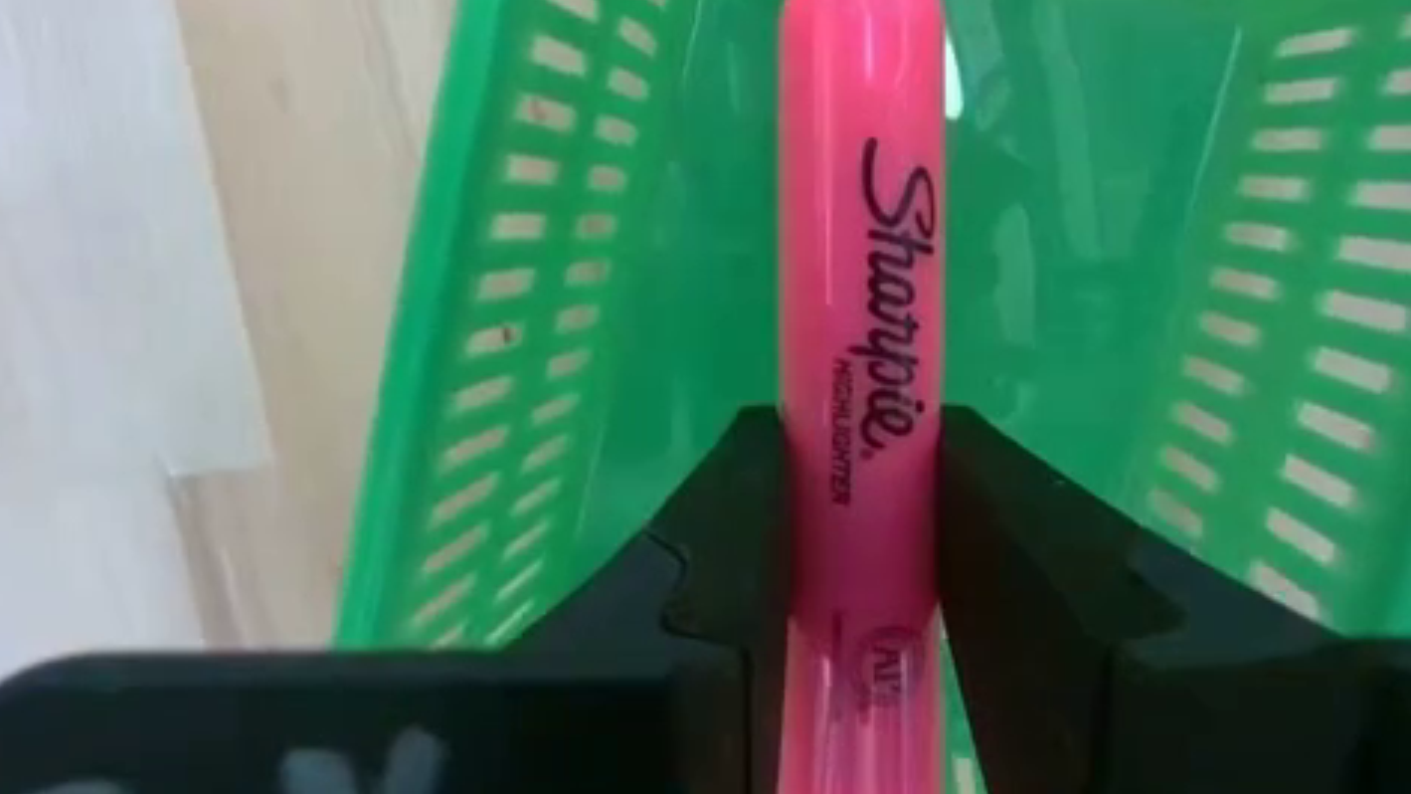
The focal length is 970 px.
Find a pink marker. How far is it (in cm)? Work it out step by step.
Position in the image: (857, 243)
Edges: (780, 268), (941, 268)
Apparent size = 941 - 780 = 161 px
Actual size ~ 1.5 cm
Distance = focal length * actual size / apparent size = 970 * 1.5 / 161 = 9.0 cm
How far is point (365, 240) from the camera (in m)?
0.162
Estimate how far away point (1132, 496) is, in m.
0.157
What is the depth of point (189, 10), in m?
0.161
